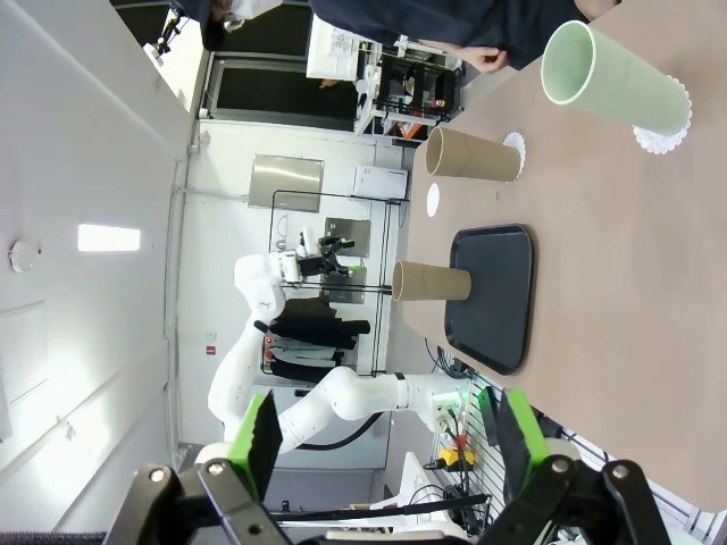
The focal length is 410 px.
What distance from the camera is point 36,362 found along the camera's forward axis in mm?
1772

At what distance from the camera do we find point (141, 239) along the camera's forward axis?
3414mm

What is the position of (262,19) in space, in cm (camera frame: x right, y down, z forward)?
(-132.9, -344.6, 440.7)

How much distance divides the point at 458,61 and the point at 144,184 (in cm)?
303.9

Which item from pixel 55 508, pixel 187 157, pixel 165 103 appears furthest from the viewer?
pixel 187 157

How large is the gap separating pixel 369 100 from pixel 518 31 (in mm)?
2704

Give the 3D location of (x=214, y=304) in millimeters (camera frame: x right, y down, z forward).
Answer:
(-1788, 252, 4601)

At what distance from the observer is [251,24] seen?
4.39 m

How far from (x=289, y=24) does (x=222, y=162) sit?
6.755 ft

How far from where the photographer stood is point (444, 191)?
1.05 metres

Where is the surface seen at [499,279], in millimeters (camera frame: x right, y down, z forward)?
(254, -7, 739)

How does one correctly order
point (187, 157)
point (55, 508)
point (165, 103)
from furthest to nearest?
point (187, 157) → point (165, 103) → point (55, 508)

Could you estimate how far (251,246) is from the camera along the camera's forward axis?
4.59 metres

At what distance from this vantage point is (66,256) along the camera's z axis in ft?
6.92

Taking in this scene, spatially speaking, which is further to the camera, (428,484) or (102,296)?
(102,296)

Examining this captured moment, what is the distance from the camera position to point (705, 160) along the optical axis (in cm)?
29.8

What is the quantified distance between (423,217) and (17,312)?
2104 mm

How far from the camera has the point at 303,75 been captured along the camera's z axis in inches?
180.51

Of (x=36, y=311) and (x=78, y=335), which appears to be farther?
(x=78, y=335)

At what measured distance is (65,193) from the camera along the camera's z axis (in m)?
2.01

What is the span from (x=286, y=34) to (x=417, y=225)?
4556mm

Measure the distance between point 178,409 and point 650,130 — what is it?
5397 mm

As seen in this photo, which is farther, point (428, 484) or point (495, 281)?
point (428, 484)
